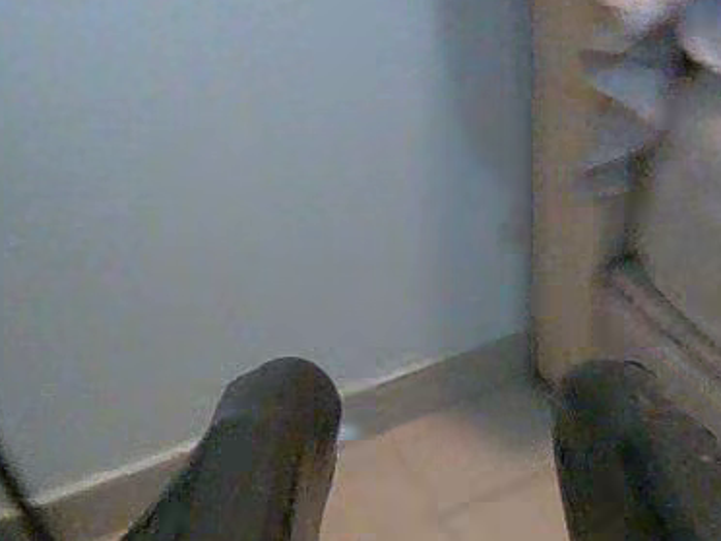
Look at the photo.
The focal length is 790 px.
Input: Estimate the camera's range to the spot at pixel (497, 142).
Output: approx. 37.6 inches
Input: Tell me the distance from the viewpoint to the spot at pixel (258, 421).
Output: approx. 3.2 inches
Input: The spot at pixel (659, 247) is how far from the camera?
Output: approx. 32.2 inches
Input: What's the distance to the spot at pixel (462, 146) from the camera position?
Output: approx. 36.9 inches
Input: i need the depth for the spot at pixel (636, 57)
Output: approx. 28.6 inches
